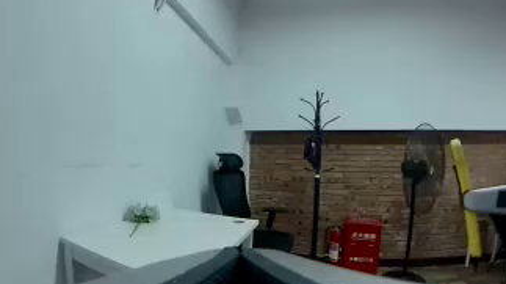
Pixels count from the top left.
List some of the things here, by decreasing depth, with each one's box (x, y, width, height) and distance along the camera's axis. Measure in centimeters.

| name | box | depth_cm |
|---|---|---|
| red fire extinguisher | [327, 226, 15, 38] | 224.6 |
| black coat rack | [299, 91, 41, 168] | 214.7 |
| black office chair | [213, 154, 80, 99] | 210.2 |
| red plastic crate | [340, 218, 42, 57] | 209.4 |

